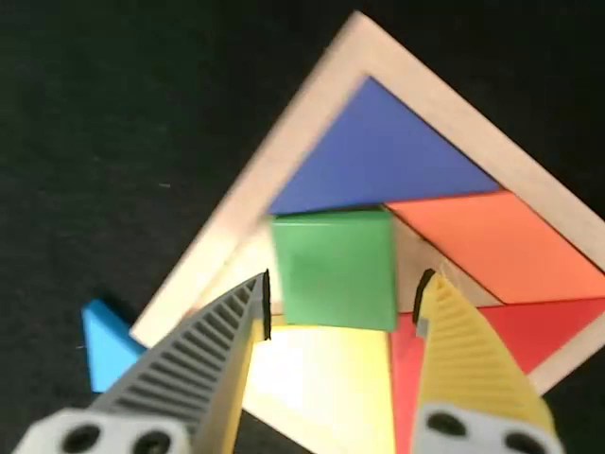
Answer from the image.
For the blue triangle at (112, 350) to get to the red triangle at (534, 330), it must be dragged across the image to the right.
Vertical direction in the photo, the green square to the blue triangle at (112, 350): down.
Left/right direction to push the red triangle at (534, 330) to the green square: left.
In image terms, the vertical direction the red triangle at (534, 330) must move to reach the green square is up.
